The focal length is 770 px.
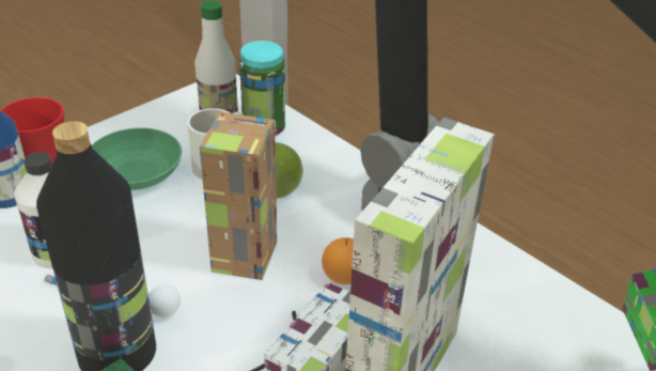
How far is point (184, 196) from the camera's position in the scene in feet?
3.73

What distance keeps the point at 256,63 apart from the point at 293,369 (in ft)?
1.71

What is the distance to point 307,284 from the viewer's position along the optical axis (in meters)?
1.00

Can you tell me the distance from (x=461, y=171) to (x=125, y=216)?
32.8cm

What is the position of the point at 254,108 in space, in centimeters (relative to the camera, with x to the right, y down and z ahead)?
(-11.4, -12.1, 121.3)

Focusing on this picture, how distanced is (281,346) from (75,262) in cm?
22.7

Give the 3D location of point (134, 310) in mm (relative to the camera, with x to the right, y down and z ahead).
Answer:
(-205, 132, 835)

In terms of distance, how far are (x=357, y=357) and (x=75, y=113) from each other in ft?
7.19

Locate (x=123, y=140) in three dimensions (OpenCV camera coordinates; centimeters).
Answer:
(-31.3, -6.9, 120.0)

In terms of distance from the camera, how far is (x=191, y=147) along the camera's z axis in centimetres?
114.4

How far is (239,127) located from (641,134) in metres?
2.17

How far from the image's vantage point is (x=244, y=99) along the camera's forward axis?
47.93 inches

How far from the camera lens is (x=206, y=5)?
3.634ft

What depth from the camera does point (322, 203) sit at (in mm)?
1130

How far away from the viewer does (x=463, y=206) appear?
743 millimetres

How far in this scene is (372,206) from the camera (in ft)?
2.18

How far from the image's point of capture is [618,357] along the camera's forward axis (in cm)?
91.8
